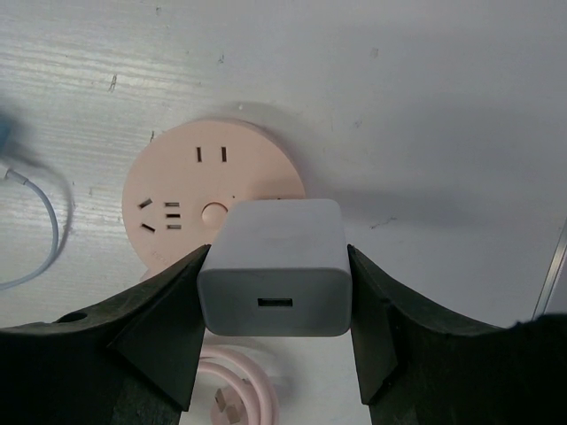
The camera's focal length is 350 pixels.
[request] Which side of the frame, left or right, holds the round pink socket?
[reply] Left.
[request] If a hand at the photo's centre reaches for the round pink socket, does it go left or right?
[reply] Left.
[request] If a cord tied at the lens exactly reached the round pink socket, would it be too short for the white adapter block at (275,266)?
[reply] No.
